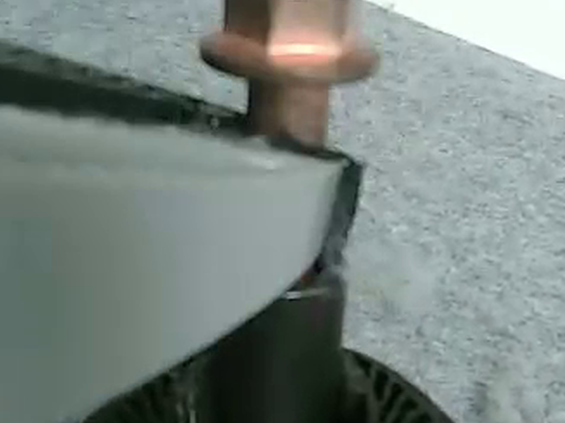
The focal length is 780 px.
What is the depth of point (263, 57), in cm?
8.1
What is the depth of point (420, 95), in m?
0.394
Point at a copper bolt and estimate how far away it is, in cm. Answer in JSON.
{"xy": [291, 37], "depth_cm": 8.1}
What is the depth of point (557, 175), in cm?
36.2
